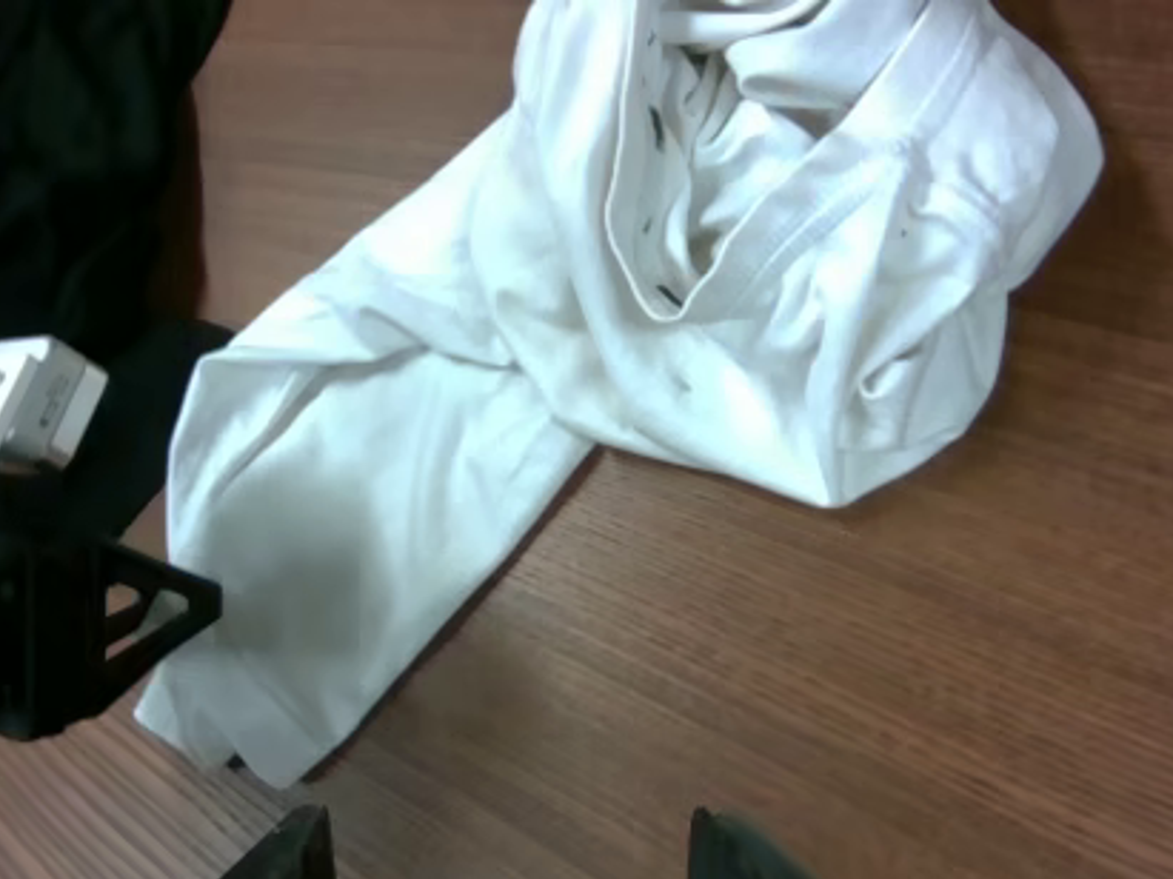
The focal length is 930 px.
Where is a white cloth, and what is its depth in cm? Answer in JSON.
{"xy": [692, 281], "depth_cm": 29.0}
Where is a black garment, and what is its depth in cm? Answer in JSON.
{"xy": [12, 252], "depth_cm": 44.4}
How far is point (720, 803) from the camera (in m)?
0.307
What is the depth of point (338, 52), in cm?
46.1
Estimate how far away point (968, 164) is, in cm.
25.1
